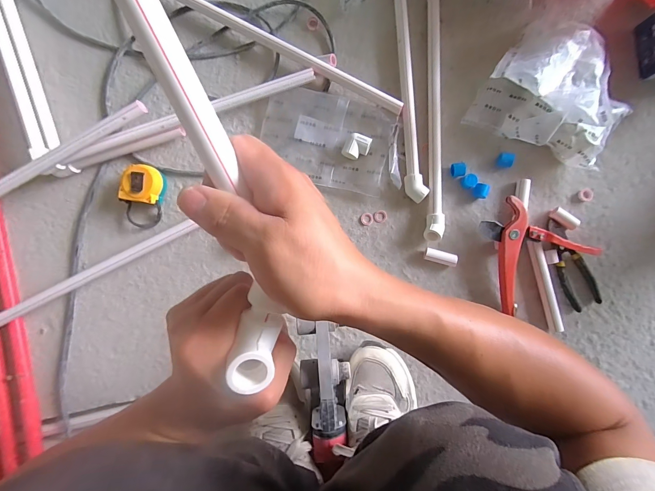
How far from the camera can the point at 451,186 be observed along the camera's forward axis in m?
0.53

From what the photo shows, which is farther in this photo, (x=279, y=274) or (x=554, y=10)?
(x=554, y=10)

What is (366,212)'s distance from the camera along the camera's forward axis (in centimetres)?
55.3

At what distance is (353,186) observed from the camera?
54.8 cm

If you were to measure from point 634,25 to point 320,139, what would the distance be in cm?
56.6

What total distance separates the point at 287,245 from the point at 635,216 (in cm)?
64.0

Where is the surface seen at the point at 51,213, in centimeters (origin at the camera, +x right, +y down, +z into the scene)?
(-49.2, -5.9, 59.7)

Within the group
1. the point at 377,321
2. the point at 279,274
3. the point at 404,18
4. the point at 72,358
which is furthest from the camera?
the point at 72,358

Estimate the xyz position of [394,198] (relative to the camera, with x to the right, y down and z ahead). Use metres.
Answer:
(0.119, -0.083, 0.551)

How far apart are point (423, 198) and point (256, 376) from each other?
1.323ft

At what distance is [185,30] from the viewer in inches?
22.29

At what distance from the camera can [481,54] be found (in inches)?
21.02

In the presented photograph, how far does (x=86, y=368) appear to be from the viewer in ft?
1.93

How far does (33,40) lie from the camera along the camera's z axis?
0.59 m

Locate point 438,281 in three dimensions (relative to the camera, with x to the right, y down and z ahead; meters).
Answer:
(0.195, 0.062, 0.546)

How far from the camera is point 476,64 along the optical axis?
0.54 meters

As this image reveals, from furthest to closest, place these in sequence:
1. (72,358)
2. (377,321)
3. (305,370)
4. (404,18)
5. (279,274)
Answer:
(72,358), (404,18), (305,370), (377,321), (279,274)

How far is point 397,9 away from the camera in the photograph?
52.9 centimetres

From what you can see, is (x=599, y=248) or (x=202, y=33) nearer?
(x=599, y=248)

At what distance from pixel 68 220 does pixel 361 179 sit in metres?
0.53

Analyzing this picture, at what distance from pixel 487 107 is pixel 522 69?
8.8cm

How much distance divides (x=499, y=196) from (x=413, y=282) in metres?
0.21
